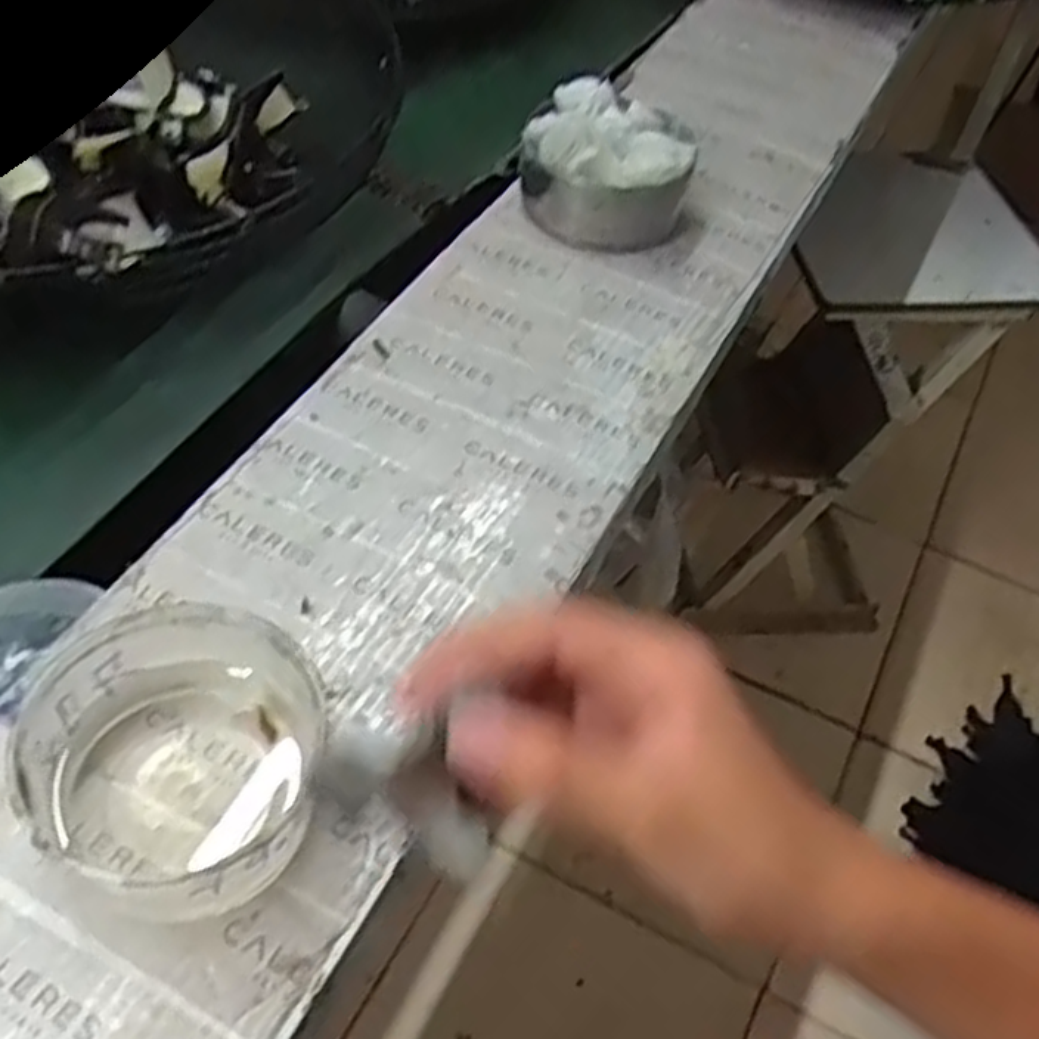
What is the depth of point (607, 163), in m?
0.70
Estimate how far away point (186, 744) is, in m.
0.40
